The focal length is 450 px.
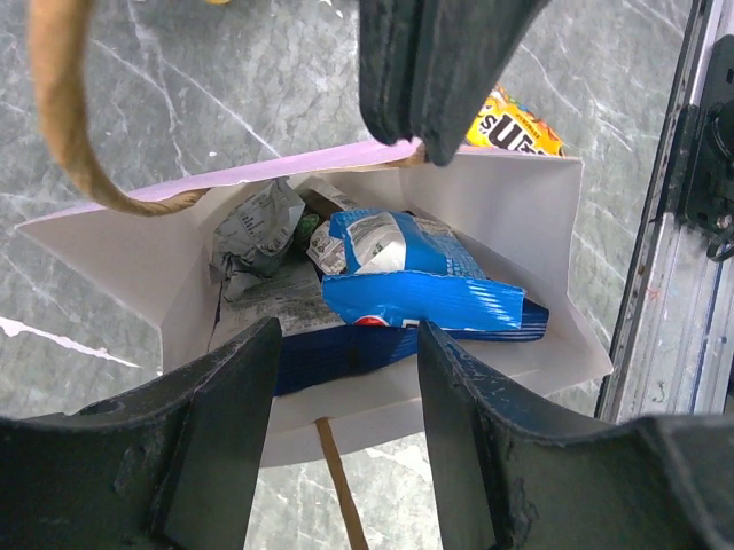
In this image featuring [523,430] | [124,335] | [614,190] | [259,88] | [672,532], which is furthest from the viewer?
[614,190]

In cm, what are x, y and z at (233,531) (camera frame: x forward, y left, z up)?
(9.9, 2.9, -5.6)

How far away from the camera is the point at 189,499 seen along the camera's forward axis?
7.5cm

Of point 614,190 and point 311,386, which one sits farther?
point 614,190

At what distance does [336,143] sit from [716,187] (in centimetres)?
32.9

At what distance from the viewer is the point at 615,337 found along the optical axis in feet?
1.197

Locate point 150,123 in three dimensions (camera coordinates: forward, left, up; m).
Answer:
(0.331, 0.160, 0.115)

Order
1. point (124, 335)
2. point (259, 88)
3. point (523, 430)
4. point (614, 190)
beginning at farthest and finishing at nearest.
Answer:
1. point (614, 190)
2. point (259, 88)
3. point (124, 335)
4. point (523, 430)

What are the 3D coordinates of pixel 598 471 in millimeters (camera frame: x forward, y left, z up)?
(41, -22, -18)

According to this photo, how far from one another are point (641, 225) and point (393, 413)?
1.101ft

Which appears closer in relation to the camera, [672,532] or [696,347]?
[672,532]

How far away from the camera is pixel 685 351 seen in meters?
0.369

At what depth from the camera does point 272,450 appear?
144 millimetres

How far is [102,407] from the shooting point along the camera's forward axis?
0.075 metres

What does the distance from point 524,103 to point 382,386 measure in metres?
0.319

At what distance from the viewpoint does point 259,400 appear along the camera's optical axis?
121 millimetres

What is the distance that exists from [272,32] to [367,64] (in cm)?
34.9

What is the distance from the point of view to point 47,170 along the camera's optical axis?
31.5cm

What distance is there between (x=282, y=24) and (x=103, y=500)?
0.387 meters

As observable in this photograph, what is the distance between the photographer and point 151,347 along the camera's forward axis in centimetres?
30.7

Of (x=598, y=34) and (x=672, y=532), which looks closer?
(x=672, y=532)

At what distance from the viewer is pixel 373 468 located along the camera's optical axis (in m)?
0.317

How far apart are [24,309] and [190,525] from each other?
0.298 metres
